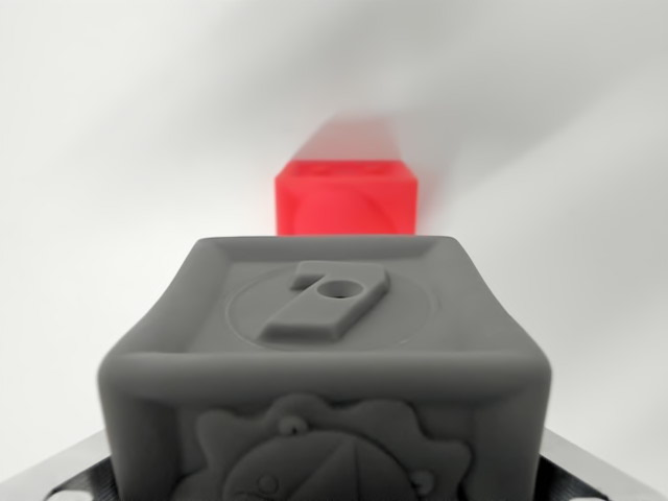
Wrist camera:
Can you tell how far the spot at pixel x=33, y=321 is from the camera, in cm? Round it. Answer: The spot at pixel x=33, y=321 is at a depth of 28 cm.
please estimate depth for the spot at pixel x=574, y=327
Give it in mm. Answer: The camera sees the spot at pixel x=574, y=327 at a depth of 273 mm.
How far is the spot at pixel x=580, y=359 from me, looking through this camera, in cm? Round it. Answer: The estimated depth of the spot at pixel x=580, y=359 from the camera is 28 cm.
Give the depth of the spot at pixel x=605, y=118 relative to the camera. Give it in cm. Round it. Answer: From the lens, the spot at pixel x=605, y=118 is about 24 cm away.
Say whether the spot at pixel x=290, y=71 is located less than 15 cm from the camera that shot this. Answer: no
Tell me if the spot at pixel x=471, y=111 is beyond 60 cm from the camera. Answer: no
